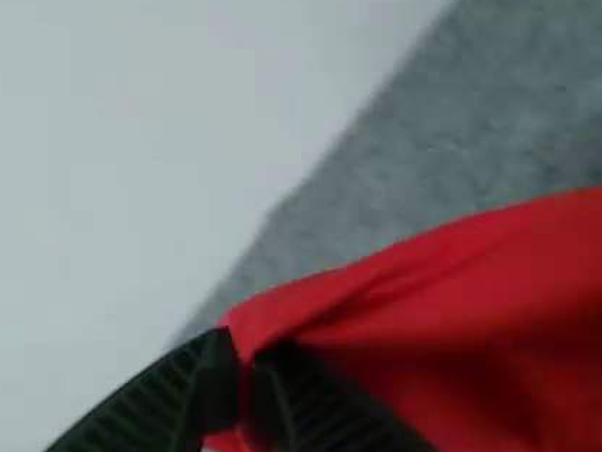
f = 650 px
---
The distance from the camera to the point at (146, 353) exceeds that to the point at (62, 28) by 181 mm.
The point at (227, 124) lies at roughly 496 mm from the camera.
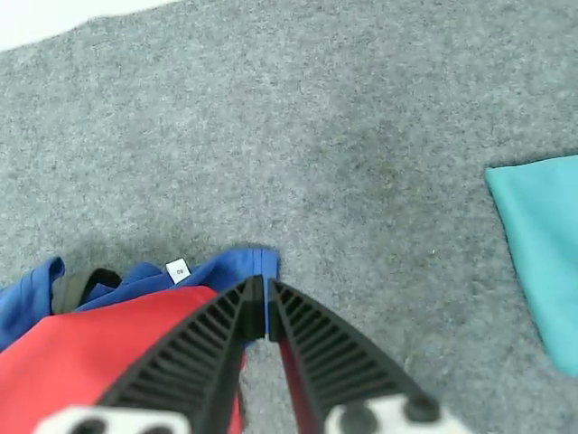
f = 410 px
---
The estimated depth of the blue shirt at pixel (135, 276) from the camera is 286 mm.
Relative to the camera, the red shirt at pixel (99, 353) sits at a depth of 214 mm.
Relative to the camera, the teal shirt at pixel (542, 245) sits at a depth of 299 mm.
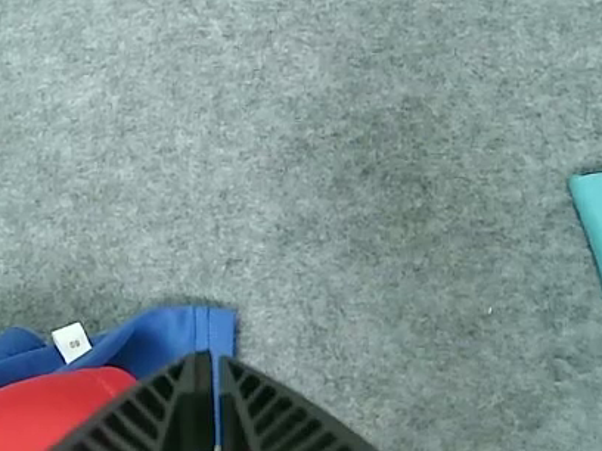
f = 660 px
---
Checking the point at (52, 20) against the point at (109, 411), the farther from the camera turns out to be the point at (52, 20).
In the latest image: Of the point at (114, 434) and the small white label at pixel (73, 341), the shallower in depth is the point at (114, 434).
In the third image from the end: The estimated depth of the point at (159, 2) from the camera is 428 mm.
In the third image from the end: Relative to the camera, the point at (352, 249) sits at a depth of 502 mm.
